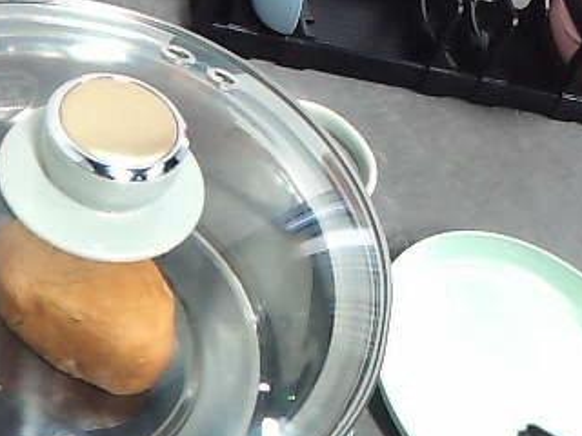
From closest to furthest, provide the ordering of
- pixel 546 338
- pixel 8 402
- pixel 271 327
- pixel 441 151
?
pixel 8 402
pixel 271 327
pixel 546 338
pixel 441 151

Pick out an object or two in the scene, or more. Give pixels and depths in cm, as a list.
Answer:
- potato [82, 311]: 33.2 cm
- knob [106, 155]: 26.0 cm

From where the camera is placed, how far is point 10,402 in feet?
1.20

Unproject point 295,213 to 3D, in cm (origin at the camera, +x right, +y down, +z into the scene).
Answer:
(0.2, -0.2, 38.5)

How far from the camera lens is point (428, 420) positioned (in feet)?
1.57

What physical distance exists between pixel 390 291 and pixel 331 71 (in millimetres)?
340

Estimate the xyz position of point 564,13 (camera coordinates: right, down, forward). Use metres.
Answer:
(0.227, -0.169, 0.704)

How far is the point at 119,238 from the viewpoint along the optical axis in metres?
0.27

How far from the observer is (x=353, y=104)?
638 millimetres

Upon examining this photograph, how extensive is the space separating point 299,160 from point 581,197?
0.36 meters

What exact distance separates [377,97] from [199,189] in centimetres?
38.0

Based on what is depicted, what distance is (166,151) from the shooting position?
0.27 meters

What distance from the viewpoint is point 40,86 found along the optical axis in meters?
0.38

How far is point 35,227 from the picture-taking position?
0.872ft

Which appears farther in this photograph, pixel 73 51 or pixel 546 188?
pixel 546 188

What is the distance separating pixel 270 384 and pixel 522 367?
0.21 meters

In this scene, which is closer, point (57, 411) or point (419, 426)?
point (57, 411)

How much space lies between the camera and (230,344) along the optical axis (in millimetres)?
415
